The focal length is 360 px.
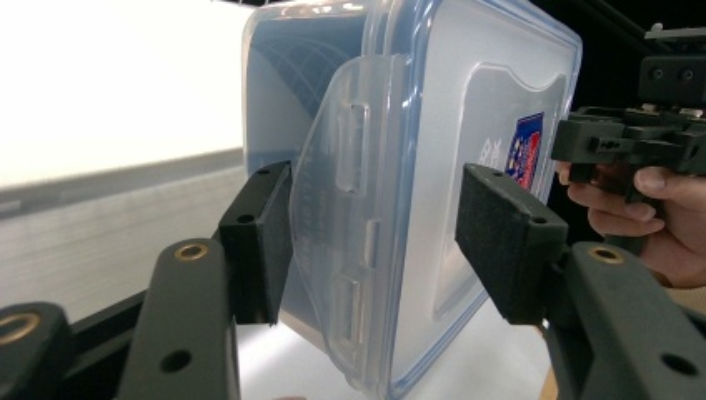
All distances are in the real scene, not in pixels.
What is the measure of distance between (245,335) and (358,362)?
0.220m

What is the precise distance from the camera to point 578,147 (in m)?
0.211

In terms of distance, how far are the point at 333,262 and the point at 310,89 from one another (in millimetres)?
60

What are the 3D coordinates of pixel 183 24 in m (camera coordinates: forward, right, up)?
(0.630, -0.297, 0.309)

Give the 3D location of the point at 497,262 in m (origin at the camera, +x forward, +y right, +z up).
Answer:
(0.090, 0.036, -0.015)

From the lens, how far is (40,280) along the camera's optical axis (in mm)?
271

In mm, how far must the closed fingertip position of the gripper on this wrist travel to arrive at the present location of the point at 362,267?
22

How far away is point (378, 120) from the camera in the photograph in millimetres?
101

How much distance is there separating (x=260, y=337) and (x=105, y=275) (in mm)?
138

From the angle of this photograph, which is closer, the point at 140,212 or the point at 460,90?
the point at 460,90

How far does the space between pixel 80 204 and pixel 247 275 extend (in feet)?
1.079

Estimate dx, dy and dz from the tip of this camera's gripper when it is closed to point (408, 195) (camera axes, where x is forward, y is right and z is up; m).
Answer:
(-0.006, 0.006, 0.003)

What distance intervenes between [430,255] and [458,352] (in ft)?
1.113

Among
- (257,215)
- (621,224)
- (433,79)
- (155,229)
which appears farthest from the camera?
(155,229)

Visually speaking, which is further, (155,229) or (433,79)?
(155,229)

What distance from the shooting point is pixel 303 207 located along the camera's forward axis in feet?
0.430

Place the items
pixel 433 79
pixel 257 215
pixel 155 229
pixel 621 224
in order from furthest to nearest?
pixel 155 229
pixel 621 224
pixel 433 79
pixel 257 215

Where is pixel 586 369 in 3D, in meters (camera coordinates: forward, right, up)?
(0.065, 0.042, -0.030)

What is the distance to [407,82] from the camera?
96 millimetres

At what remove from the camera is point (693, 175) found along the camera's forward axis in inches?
8.40

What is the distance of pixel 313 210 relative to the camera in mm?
127

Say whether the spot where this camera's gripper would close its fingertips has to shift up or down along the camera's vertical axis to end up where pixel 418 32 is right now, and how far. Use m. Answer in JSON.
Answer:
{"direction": "up", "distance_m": 0.046}

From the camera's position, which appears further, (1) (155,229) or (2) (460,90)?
(1) (155,229)

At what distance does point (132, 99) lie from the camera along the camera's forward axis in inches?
17.50

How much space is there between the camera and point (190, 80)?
0.528 meters

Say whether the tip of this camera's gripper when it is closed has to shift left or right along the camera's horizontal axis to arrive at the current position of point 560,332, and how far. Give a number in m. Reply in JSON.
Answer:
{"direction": "right", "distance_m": 0.033}

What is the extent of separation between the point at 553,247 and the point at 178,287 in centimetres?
7.6
